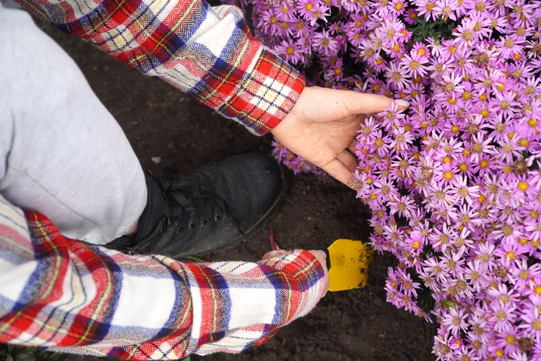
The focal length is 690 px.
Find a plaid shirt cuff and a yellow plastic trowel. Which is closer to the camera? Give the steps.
Plaid shirt cuff: pixel (264, 94), depth ≈ 77.9 cm
Yellow plastic trowel: pixel (348, 264), depth ≈ 91.6 cm
Depths: 77.9 < 91.6
Answer: plaid shirt cuff
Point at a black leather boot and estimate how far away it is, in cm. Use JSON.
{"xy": [205, 206], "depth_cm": 96.4}
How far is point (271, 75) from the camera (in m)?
0.773
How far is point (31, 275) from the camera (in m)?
0.555
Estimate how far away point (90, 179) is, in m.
0.633
